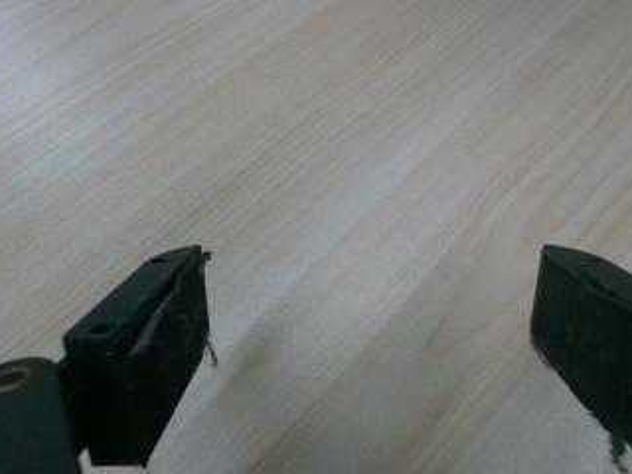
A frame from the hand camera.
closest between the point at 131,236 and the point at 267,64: the point at 131,236
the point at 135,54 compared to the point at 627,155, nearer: the point at 627,155
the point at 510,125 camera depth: 15.3 cm
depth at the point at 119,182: 15.1 cm
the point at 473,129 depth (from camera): 15.4 cm
